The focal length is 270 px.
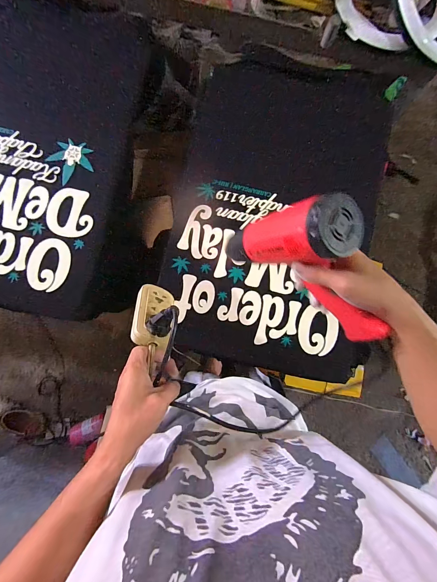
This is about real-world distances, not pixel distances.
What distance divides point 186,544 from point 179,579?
1.04 inches

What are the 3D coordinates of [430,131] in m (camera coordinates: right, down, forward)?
(1.288, -0.968, 1.667)

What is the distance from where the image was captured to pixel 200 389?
50.0cm

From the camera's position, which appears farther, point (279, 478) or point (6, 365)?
point (6, 365)

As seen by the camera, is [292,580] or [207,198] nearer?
[292,580]

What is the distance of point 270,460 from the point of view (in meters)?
0.325

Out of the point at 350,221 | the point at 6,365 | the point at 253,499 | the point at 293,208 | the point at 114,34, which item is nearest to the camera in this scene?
the point at 253,499

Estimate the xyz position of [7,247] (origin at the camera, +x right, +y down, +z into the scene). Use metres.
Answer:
(-0.422, -0.088, 0.548)

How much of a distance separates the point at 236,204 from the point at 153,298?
0.918 ft

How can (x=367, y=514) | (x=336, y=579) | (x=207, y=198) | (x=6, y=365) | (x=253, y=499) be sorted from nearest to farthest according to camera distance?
(x=336, y=579) → (x=367, y=514) → (x=253, y=499) → (x=207, y=198) → (x=6, y=365)

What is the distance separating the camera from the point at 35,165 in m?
0.575

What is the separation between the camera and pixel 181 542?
222 mm

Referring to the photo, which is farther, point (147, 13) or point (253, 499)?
point (147, 13)

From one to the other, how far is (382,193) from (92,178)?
174.2cm

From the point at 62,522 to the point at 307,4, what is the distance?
0.975 meters

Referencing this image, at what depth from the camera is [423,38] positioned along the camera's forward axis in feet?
1.801

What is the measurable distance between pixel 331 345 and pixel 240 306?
0.638ft

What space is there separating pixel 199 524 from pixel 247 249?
31.7cm

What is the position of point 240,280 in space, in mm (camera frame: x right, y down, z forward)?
(45, -20, 558)

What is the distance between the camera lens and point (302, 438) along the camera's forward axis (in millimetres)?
374

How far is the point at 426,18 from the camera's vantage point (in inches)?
22.76

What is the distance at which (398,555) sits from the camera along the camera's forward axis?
0.187 metres

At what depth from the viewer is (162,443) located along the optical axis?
0.412 metres
